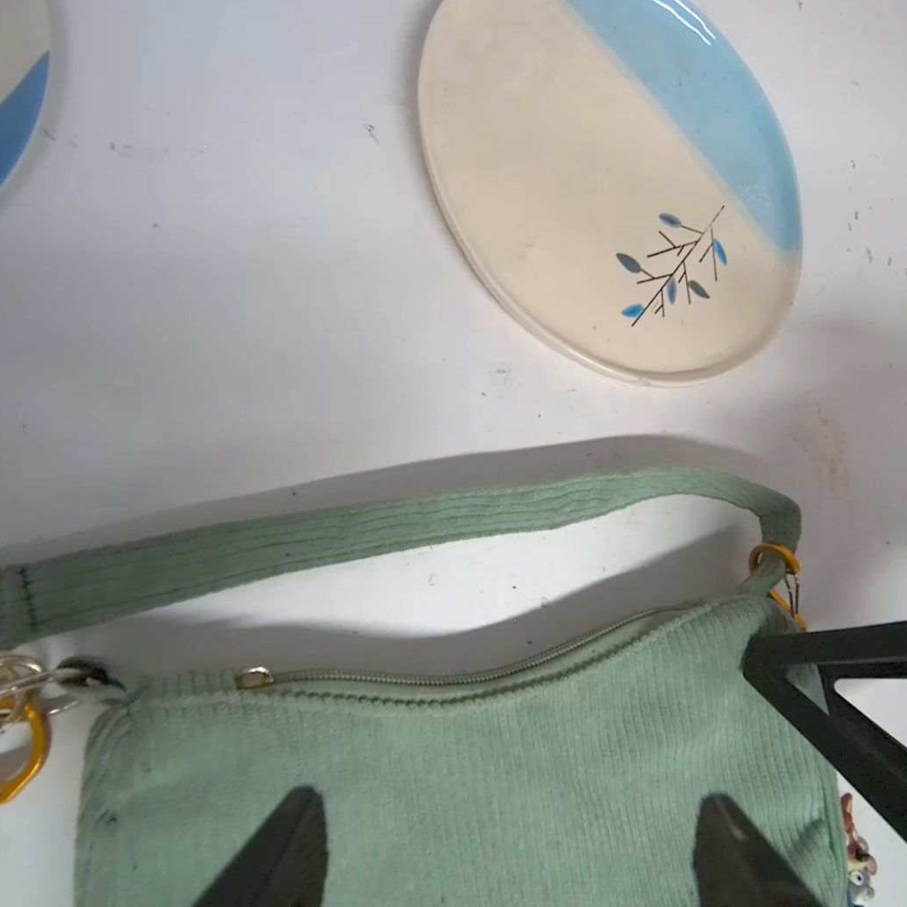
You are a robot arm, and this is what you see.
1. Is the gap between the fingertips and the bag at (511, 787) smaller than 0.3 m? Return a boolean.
True
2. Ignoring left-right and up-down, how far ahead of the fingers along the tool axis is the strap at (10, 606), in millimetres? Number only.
72
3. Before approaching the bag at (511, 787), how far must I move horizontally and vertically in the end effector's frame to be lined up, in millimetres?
1 left / 86 down
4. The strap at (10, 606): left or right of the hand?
left
